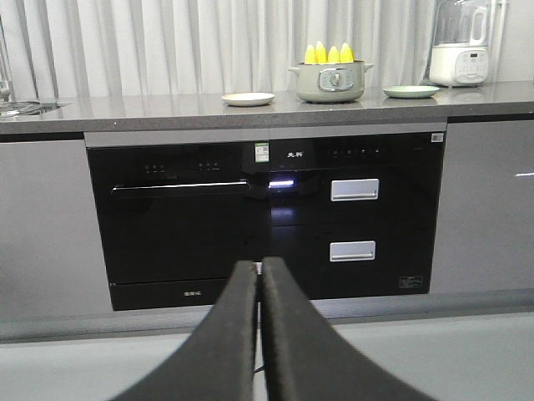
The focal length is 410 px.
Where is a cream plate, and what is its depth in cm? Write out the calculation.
Position in the image: (254, 98)
Endpoints: (222, 99), (272, 99)
Span in the image = 272 - 222 = 50 px
Real span: about 17.7 cm
Depth = focal length * real span / span in the image = 410 * 17.7 / 50 = 145.1 cm
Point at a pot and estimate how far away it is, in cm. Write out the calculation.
Position in the image: (323, 83)
Endpoints: (330, 64), (332, 102)
Span in the image = sqrt((332 - 330)^2 + (102 - 64)^2) = 38 px
Real span: about 12.7 cm
Depth = focal length * real span / span in the image = 410 * 12.7 / 38 = 137.0 cm
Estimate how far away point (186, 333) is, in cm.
157.1
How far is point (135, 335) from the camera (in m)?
1.568
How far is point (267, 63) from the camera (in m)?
1.879
